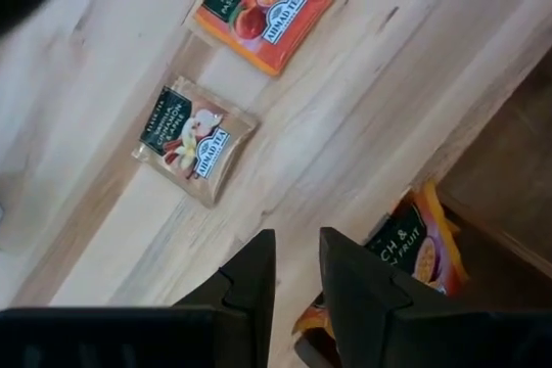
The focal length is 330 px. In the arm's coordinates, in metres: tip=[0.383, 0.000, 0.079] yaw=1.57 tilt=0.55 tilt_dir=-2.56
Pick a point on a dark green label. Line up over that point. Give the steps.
Dark green label: at (415, 255)
Where the gripper would land: (334, 235)
Error right in the image ~ 0.037 m
Error up in the image ~ -0.005 m
Image right, in the arm's axes = (cos(yaw), sin(yaw)) = (cos(1.57), sin(1.57)) = (0.001, 1.000)
Image up, in the arm's axes = (-sin(yaw), cos(yaw)) = (-1.000, 0.001)
Move = error right * image right + error up * image up = 0.037 * (0.001, 1.000) + (-0.005) * (-1.000, 0.001) = (0.005, 0.037) m
New position = tip + move = (0.383, 0.000) + (0.005, 0.037) = (0.388, 0.037) m
Distance to move = sqrt(0.005**2 + 0.037**2) = 0.037 m
Lined up before moving (within 0.02 m)? 0.037 >= 0.02, so no
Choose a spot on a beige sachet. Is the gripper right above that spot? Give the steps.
Beige sachet: at (195, 138)
Where the gripper would land: (334, 235)
Error right in the image ~ -0.089 m
Error up in the image ~ 0.063 m
Image right, in the arm's axes = (cos(yaw), sin(yaw)) = (cos(1.57), sin(1.57)) = (0.001, 1.000)
Image up, in the arm's axes = (-sin(yaw), cos(yaw)) = (-1.000, 0.001)
Move = error right * image right + error up * image up = -0.089 * (0.001, 1.000) + 0.063 * (-1.000, 0.001) = (-0.063, -0.089) m
New position = tip + move = (0.383, 0.000) + (-0.063, -0.089) = (0.320, -0.089) m
Distance to move = sqrt((-0.063)**2 + (-0.089)**2) = 0.109 m
Lined up (within 0.02 m)? 0.109 >= 0.02, so no
